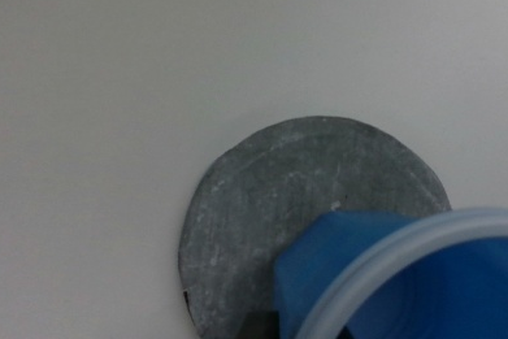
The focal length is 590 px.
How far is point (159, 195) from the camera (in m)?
0.184
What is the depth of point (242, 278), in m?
0.180
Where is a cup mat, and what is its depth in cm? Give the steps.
Location: (281, 195)
Opposite edges: (179, 281), (398, 141)
Span in pixels = sqrt((398 - 179)^2 + (281 - 141)^2) = 260 px
Physical span ≈ 8.0 cm
Distance = focal length * physical span / span in pixels = 590 * 8.0 / 260 = 18.2 cm
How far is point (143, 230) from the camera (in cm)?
18.3
